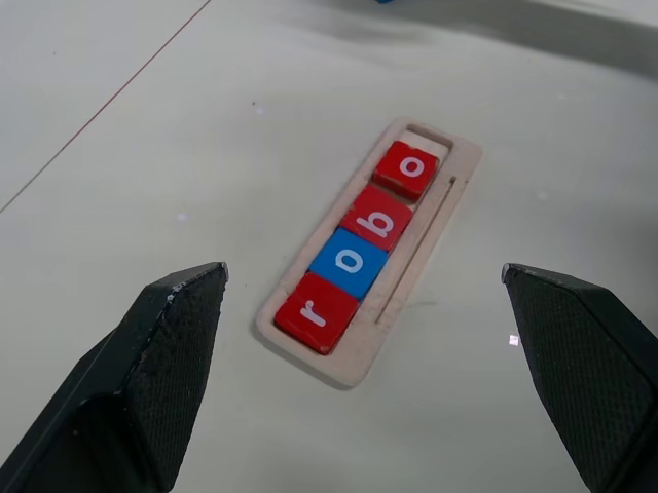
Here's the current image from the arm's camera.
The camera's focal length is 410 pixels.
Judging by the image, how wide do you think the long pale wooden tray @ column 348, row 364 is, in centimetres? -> About 5.8 centimetres.
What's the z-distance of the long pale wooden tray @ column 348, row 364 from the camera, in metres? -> 0.185 metres or so.
